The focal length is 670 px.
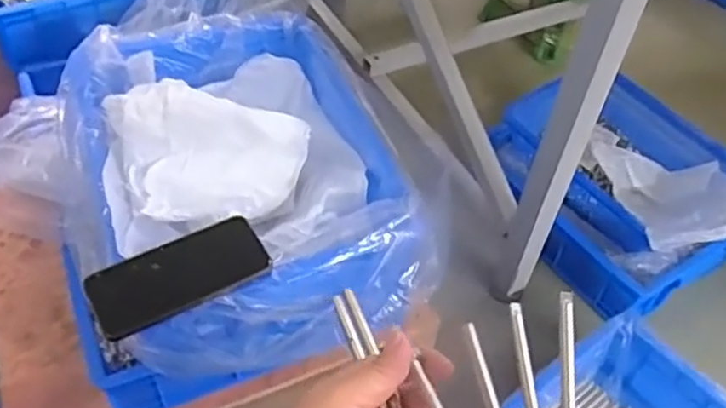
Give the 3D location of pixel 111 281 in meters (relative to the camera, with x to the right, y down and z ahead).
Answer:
(-0.232, 0.071, 0.612)

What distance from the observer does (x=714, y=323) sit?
113.6 centimetres

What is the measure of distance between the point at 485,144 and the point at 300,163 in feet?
1.202

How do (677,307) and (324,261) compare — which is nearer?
(324,261)

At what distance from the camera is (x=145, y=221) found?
0.673 m

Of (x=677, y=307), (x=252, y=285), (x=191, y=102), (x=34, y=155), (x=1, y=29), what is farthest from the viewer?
(x=677, y=307)

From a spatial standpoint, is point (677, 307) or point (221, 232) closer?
point (221, 232)

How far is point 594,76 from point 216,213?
1.436 ft

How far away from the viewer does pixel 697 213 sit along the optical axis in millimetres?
1010

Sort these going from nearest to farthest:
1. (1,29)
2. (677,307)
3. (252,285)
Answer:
1. (252,285)
2. (1,29)
3. (677,307)

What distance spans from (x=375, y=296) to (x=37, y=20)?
734mm

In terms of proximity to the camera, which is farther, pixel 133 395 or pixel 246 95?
pixel 246 95

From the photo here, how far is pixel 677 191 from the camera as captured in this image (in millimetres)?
1087

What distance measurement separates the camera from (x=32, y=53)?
42.20 inches

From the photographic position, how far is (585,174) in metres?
1.157

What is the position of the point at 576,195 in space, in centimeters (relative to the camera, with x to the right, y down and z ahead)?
(36.1, -1.4, 113.0)

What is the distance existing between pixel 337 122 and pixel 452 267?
0.374 m

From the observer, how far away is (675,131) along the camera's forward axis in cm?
119.9

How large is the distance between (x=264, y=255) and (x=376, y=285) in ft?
0.415

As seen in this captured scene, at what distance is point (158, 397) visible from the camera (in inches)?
31.01

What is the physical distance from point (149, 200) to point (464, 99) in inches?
21.56

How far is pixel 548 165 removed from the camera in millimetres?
867

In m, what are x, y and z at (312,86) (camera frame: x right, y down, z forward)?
(-0.066, -0.154, 0.878)
